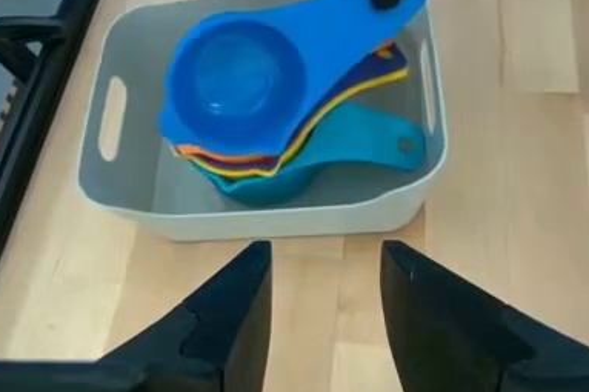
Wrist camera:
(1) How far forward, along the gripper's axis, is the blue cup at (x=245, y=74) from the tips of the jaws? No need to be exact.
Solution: Approx. 18 centimetres
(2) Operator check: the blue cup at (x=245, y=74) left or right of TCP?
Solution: Left
